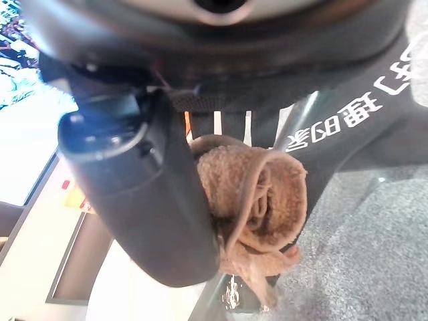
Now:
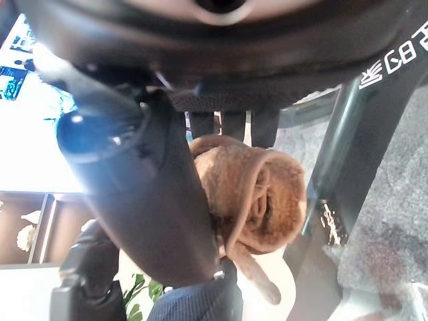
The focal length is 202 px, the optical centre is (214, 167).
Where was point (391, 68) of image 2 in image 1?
[316, 138]
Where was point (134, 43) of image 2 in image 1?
on the gripper
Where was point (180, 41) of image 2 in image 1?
on the gripper
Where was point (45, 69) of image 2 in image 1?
moved
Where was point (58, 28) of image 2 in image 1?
on the gripper
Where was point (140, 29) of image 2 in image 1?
on the gripper
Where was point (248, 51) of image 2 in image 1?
on the gripper
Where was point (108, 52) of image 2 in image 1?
on the gripper
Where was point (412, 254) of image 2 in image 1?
out of view
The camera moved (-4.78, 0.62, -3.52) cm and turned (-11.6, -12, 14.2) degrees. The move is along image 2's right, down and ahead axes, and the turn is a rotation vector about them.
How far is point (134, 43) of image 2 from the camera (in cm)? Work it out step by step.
Match in image 1: it moves with the camera, so can't triangulate
Estimated depth ~ 4.5 cm
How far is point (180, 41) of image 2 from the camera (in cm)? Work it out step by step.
Match in image 1: it moves with the camera, so can't triangulate
Estimated depth ~ 4.5 cm
